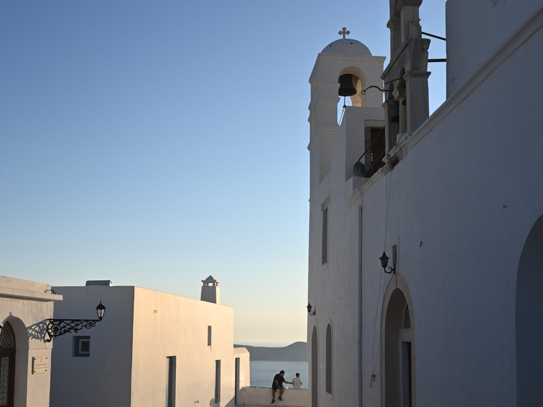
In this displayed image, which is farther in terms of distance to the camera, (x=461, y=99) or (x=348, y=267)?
(x=348, y=267)

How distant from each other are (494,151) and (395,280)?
11.7 feet

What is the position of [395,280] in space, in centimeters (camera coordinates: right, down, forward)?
(184, 114, 890)

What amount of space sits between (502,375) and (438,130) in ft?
10.1

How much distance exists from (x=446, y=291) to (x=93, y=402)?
451 inches

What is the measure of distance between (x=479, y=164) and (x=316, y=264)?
1122cm

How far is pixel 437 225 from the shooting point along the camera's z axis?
725 centimetres

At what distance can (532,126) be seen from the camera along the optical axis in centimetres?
505

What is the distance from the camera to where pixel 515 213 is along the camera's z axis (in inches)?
211

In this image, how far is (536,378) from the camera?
5262 mm

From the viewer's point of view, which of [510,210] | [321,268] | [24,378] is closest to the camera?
[510,210]

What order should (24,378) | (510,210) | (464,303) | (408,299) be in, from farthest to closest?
(24,378) > (408,299) > (464,303) > (510,210)

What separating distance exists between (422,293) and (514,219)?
256 centimetres

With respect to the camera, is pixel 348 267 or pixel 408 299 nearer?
pixel 408 299

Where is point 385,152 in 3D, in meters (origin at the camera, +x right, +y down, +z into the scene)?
(1.99, -0.90, 10.49)

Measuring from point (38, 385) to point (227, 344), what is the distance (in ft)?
49.1

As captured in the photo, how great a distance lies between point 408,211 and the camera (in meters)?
8.38

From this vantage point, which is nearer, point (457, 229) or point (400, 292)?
point (457, 229)

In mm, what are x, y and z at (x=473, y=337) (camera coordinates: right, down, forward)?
(2080, 1385, 6190)

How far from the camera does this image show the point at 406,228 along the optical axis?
8498 mm

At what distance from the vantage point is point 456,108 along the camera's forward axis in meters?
6.72

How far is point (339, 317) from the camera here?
1316cm

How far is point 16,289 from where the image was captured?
1022 cm
